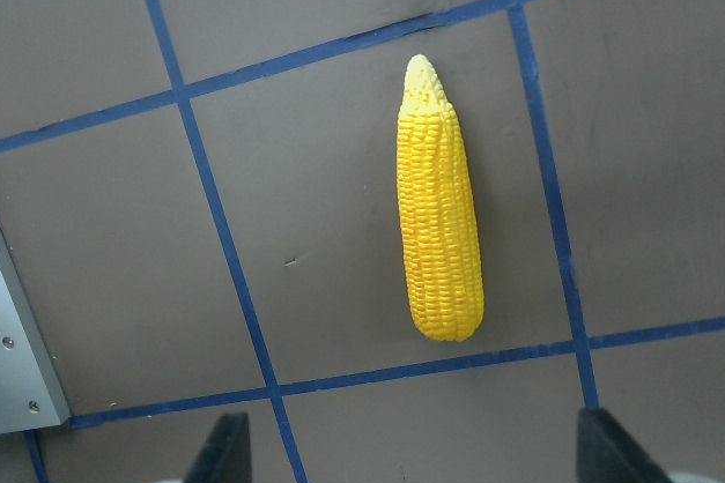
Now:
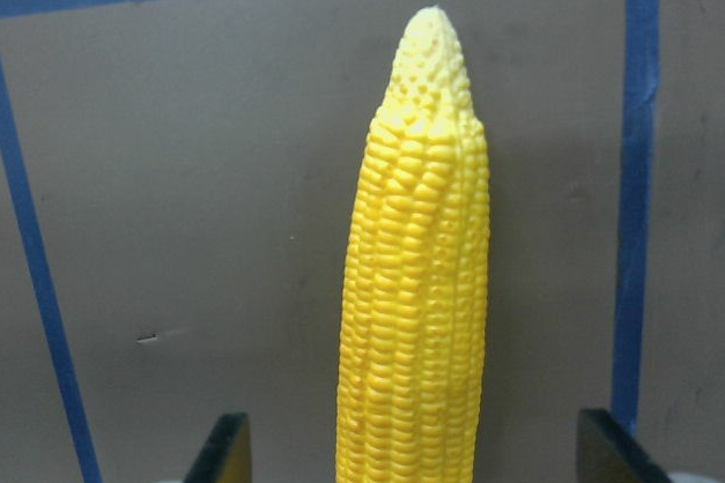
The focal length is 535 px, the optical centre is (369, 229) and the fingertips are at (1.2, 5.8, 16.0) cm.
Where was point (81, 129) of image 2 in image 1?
[242, 148]
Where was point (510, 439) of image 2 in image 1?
[505, 279]
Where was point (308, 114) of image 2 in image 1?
[363, 119]
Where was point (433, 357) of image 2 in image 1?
[448, 220]
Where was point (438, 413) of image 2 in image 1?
[456, 249]
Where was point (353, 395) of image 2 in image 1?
[412, 250]
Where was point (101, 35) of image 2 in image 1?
[249, 96]
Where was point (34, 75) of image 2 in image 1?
[214, 123]
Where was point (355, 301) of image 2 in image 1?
[405, 201]
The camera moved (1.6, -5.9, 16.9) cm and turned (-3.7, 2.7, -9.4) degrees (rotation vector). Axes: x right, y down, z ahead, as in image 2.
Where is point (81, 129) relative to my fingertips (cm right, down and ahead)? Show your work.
Match in image 1: (242, 148)
Lens distortion: small
Without the rotation = (242, 148) rotated by (3.7, -2.7, 9.4) degrees = (232, 89)
Shift in x = 232 − 81 = 151 px
Pixels from centre = 232 − 369 = -137 px
Depth = (focal length × move right − pixels from centre × move ahead) / shift = (535 × 1.6 − (-137) × 16.9) / 151 = (856 − (-2315.3)) / 151 = 3171.3 / 151 = 21.0 cm
Right of the camera = (x − centre x) × depth / focal length = (81 − 369) × 21.0 / 535 = -11.3 cm
Down from the camera = (y − centre y) × depth / focal length = (129 − 229) × 21.0 / 535 = -3.9 cm
Offset = (right, down, depth) − fingertips = (-11.3, -3.9, 21.0) − (1.2, 5.8, 16.0) = (-12.5, -9.7, 5.0) cm
Between the fingers? no
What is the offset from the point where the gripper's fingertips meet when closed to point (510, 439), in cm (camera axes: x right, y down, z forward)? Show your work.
Match in image 1: (505, 279)
Lens distortion: small
Without the rotation = (505, 279) rotated by (3.7, -2.7, 9.4) degrees = (471, 263)
Shift in y = 263 − 439 = -176 px
Pixels from centre = 263 − 229 = 34 px
Depth = (focal length × move down − pixels from centre × move ahead) / shift = (535 × (-5.9) − 34 × 16.9) / (-176) = (-3156.5 − 574.6) / (-176) = -3731.1 / (-176) = 21.2 cm
Right of the camera = (x − centre x) × depth / focal length = (510 − 369) × 21.2 / 535 = 5.6 cm
Down from the camera = (y − centre y) × depth / focal length = (439 − 229) × 21.2 / 535 = 8.3 cm
Offset = (right, down, depth) − fingertips = (5.6, 8.3, 21.2) − (1.2, 5.8, 16.0) = (4.4, 2.5, 5.2) cm
Between the fingers? no
